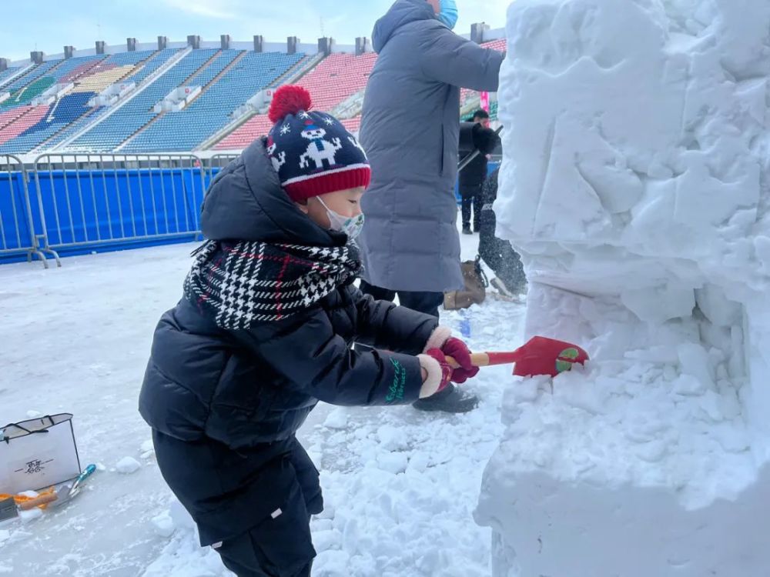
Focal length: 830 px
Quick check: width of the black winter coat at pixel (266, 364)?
Roughly 48.6 centimetres.
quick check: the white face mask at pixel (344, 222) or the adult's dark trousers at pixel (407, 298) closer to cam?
The white face mask, by the look of it.
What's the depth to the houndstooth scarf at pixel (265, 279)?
That's 146.3 centimetres.
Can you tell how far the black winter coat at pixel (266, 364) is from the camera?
Roughly 154.8 centimetres from the viewpoint.
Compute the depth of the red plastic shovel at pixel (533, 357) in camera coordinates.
152.7 centimetres, roughly.
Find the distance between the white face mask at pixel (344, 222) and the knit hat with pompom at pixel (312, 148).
About 16.6 centimetres.
